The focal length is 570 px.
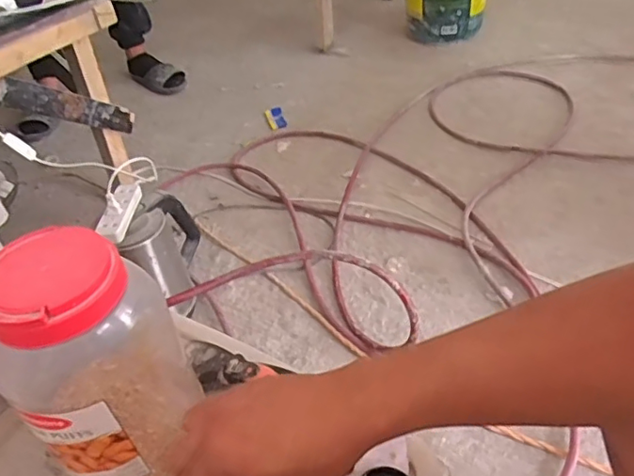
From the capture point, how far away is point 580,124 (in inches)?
58.74

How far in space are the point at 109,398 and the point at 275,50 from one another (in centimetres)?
179.0

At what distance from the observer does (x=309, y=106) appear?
1.766 metres

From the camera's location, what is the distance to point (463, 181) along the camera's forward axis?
1368 mm

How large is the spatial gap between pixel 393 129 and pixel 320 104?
290mm

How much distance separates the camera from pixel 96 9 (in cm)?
109.5

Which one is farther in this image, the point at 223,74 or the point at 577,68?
the point at 223,74

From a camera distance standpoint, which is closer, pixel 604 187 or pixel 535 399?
pixel 535 399

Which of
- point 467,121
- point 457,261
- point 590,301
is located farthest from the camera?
point 467,121

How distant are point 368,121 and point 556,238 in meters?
0.675

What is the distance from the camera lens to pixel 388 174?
1409 mm

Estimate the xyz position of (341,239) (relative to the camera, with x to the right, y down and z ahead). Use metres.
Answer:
(0.055, 0.003, 1.242)

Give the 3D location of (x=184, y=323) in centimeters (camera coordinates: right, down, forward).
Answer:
(-16.7, 10.7, 71.4)

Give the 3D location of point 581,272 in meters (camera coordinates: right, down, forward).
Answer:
(0.500, 0.065, 1.069)

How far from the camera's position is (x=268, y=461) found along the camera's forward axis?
0.331m

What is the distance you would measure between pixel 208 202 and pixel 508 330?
3.694ft

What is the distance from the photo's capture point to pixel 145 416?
569mm

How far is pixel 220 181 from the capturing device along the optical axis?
1458mm

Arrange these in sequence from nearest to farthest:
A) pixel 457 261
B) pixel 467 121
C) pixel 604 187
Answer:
pixel 457 261, pixel 604 187, pixel 467 121

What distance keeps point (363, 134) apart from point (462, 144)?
0.888ft

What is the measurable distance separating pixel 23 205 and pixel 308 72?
3.266ft

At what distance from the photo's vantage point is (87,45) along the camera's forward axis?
1.127 meters

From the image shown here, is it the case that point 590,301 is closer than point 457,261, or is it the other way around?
point 590,301
